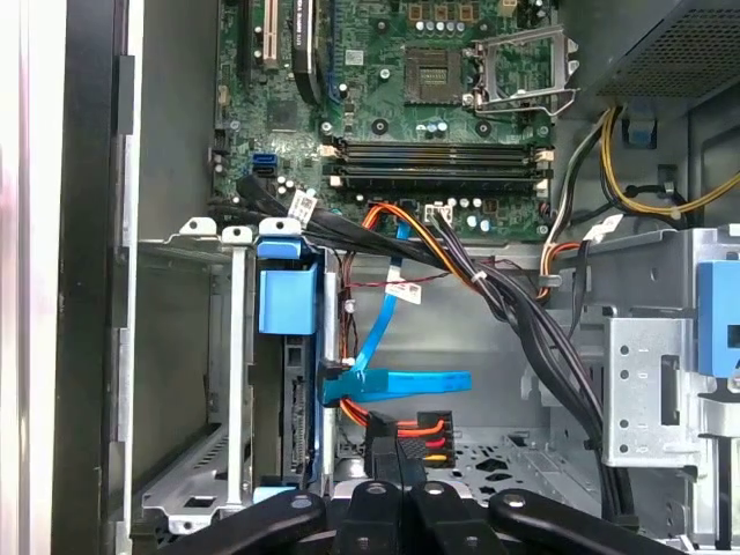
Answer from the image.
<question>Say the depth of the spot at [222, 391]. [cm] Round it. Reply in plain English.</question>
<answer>Seen from the camera, the spot at [222, 391] lies at a depth of 35 centimetres.</answer>
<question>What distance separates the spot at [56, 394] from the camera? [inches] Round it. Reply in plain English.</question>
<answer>The spot at [56, 394] sits 7 inches from the camera.</answer>
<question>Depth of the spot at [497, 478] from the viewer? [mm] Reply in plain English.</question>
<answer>Along the camera's viewing axis, the spot at [497, 478] is 279 millimetres out.</answer>
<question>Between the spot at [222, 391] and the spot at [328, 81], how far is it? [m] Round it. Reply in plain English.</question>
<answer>A string stretched from the spot at [328, 81] to the spot at [222, 391] would measure 0.24 metres.</answer>
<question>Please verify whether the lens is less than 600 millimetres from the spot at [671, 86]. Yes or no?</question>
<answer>yes</answer>
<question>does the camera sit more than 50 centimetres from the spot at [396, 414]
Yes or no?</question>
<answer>no</answer>
